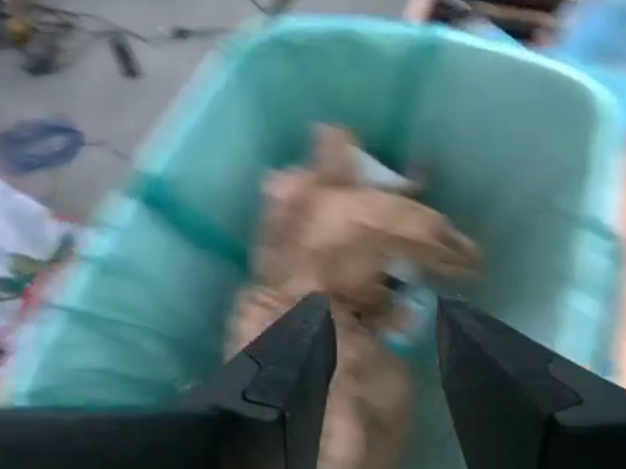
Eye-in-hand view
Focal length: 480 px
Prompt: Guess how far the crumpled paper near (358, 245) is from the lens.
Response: 0.246 m or so.

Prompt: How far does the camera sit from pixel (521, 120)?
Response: Its depth is about 0.213 m.

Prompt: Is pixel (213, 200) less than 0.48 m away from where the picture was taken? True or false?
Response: True.

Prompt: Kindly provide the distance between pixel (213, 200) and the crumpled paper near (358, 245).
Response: Roughly 0.076 m in a straight line.

